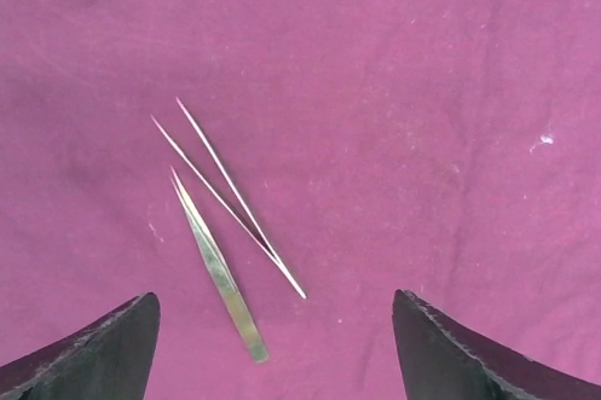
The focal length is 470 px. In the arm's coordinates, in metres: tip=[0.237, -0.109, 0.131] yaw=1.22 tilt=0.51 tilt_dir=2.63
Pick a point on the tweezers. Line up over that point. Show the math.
Tweezers: pixel (215, 264)
Where the gripper would land: (265, 192)
Offset right in the image ~ -0.029 m
Offset up in the image ~ -0.042 m
Image right, in the arm's axes = (cos(yaw), sin(yaw)) = (cos(1.22), sin(1.22)) = (0.344, 0.939)
Image up, in the arm's axes = (-sin(yaw), cos(yaw)) = (-0.939, 0.344)
Move = offset right * image right + offset up * image up = -0.029 * (0.344, 0.939) + (-0.042) * (-0.939, 0.344) = (0.029, -0.042) m
New position = tip + move = (0.237, -0.109) + (0.029, -0.042) = (0.266, -0.151) m
Length of the move = sqrt(0.029**2 + (-0.042)**2) = 0.051 m
Lined up before moving (within 0.02 m)? 0.051 >= 0.02, so no
